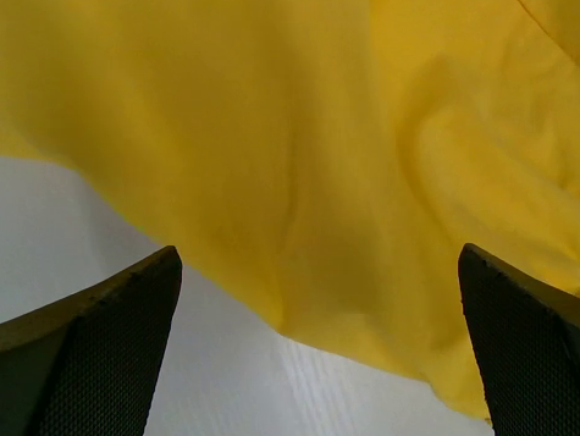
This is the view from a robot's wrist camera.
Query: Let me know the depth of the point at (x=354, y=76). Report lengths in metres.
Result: 0.202 m
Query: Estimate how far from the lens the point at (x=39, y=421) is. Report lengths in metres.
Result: 0.081 m
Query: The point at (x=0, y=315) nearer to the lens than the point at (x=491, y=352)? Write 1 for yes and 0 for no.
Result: 0
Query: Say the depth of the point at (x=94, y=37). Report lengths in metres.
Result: 0.204 m
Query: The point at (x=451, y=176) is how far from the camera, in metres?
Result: 0.212 m
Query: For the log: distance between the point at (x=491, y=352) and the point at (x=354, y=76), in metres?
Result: 0.129 m
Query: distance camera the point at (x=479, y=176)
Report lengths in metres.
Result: 0.214 m
